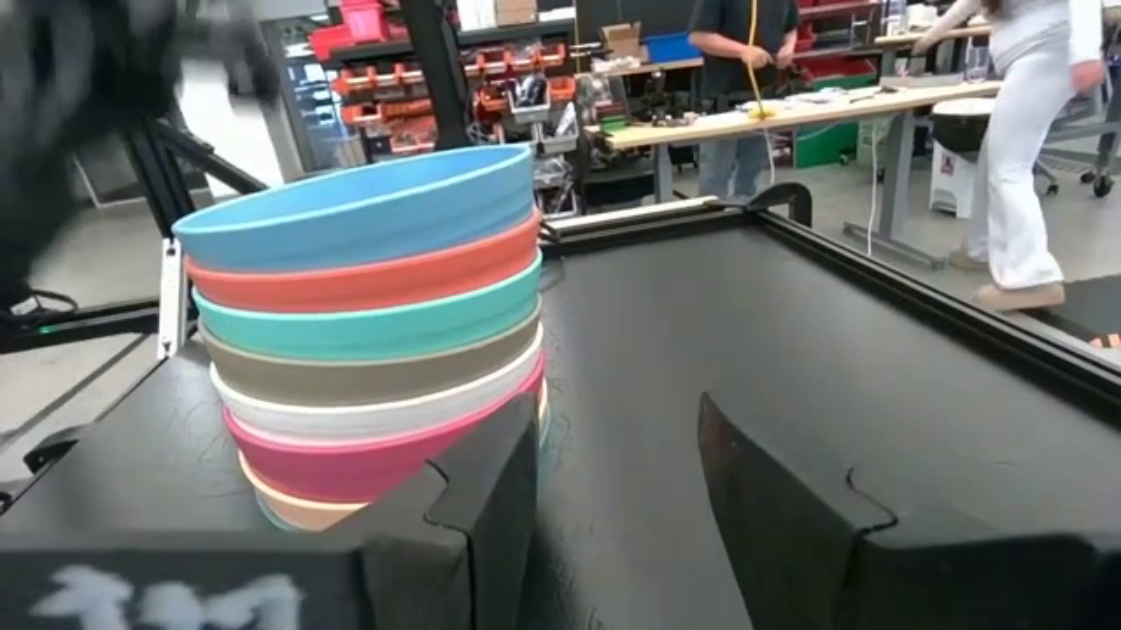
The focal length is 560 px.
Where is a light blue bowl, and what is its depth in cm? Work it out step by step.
Pixel: (442, 324)
Opposite edges: (213, 334), (536, 299)
Size in pixels = sqrt((536 - 213)^2 + (334 - 299)^2) = 325 px
Real size ≈ 12.5 cm
Distance from the camera = focal length * real size / size in pixels = 560 * 12.5 / 325 = 21.5 cm
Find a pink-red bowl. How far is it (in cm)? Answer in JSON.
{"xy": [321, 473], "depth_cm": 21.6}
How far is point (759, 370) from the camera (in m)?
0.436
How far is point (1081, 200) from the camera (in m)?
3.105
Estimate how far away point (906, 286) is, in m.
0.506
